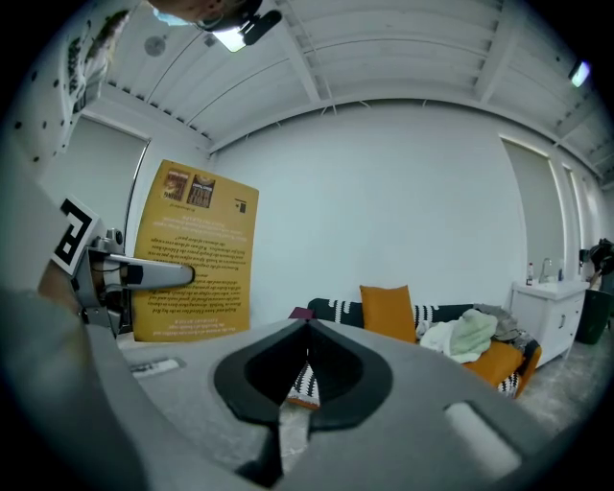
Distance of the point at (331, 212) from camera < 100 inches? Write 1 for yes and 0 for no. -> 1
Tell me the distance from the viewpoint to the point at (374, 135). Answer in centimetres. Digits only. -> 112.7
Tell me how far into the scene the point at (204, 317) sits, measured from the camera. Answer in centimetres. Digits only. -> 16.5
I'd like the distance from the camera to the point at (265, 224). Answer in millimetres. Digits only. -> 1497
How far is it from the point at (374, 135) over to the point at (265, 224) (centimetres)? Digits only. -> 142.9
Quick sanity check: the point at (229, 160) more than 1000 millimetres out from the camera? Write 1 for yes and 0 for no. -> 1
